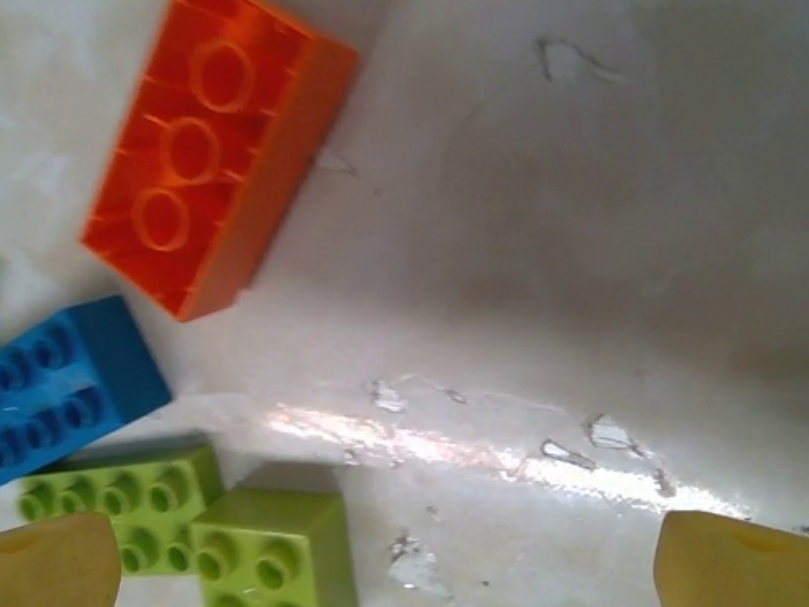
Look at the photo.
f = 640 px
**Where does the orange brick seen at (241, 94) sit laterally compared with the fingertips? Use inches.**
left 1.1 inches

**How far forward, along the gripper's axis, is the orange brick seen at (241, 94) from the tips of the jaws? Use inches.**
around 2.3 inches

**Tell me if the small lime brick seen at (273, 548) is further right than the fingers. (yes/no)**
no

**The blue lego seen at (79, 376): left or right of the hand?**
left

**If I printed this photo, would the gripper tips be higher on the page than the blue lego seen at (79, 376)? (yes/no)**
no

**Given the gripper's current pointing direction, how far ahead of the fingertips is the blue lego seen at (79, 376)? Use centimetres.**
around 6.0 centimetres

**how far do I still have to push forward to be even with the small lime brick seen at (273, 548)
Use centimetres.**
around 3.4 centimetres

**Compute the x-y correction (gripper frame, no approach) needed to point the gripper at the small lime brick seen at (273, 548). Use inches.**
left 1.0 inches and down 1.4 inches

